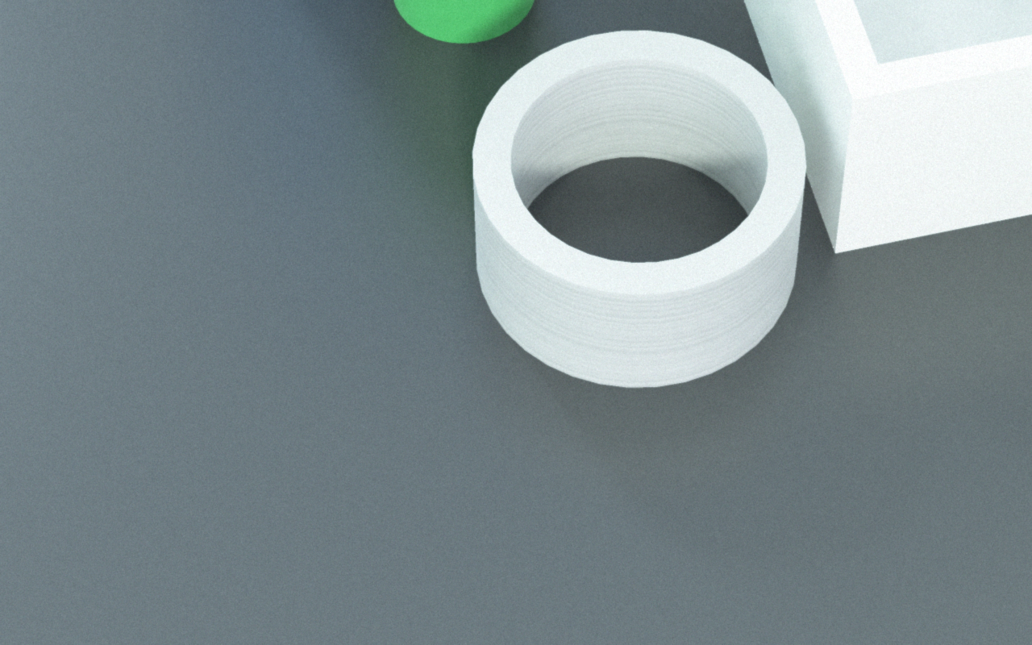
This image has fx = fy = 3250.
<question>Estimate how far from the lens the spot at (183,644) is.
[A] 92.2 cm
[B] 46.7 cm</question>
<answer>[A]</answer>
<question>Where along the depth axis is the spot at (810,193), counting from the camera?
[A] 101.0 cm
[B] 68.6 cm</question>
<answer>[A]</answer>
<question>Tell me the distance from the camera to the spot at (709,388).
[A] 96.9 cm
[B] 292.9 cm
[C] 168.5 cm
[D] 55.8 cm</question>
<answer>[A]</answer>
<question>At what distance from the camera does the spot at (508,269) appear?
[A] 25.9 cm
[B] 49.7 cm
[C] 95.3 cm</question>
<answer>[C]</answer>
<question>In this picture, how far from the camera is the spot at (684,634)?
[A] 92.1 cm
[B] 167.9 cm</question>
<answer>[A]</answer>
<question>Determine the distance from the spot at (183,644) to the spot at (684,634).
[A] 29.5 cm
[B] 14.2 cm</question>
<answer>[B]</answer>
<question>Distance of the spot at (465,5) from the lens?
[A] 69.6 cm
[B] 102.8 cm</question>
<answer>[B]</answer>
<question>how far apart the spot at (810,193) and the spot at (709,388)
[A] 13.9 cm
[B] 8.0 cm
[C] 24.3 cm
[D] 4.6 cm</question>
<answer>[B]</answer>
